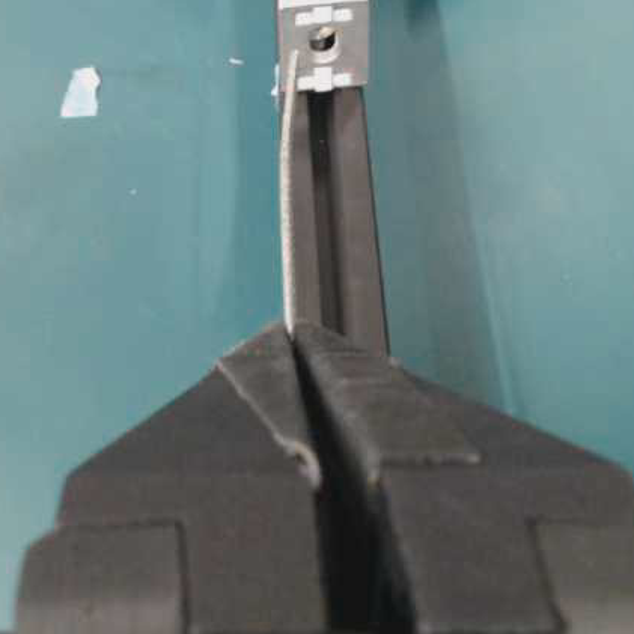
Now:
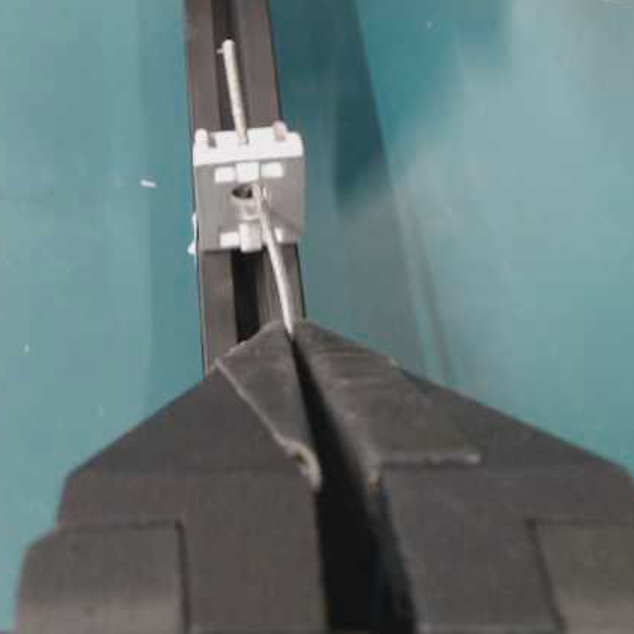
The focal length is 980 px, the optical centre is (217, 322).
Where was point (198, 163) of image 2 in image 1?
[282, 7]
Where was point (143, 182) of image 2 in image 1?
[232, 60]
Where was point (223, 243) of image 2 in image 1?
[300, 86]
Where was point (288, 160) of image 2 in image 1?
[356, 4]
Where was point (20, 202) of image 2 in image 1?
[127, 77]
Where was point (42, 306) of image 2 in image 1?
[146, 160]
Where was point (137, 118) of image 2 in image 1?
[227, 7]
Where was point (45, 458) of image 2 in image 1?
[149, 278]
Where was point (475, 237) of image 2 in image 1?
[521, 103]
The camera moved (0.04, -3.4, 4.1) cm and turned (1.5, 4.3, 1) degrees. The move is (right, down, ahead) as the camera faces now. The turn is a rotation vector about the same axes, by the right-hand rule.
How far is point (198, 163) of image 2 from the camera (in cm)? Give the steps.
In image 1: (282, 7)
Lens distortion: small
With the camera's turn undone = (282, 7) rotated by (-1.5, -4.3, -1) degrees = (203, 35)
Disparity in y = 35 - 163 = -128 px
Pixels from centre = 35 - 322 = -287 px
Depth = (focal length × move down - pixels from centre × move ahead) / disparity = (980 × (-3.4) - (-287) × 4.1) / (-128) = (-3332 - (-1176.7)) / (-128) = -2155.3 / (-128) = 16.8 cm
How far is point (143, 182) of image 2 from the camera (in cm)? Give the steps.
In image 1: (232, 60)
Lens distortion: small
With the camera's turn undone = (232, 60) rotated by (-1.5, -4.3, -1) degrees = (154, 87)
Disparity in y = 87 - 182 = -95 px
Pixels from centre = 87 - 322 = -235 px
Depth = (focal length × move down - pixels from centre × move ahead) / disparity = (980 × (-3.4) - (-235) × 4.1) / (-95) = (-3332 - (-963.5)) / (-95) = -2368.5 / (-95) = 24.9 cm
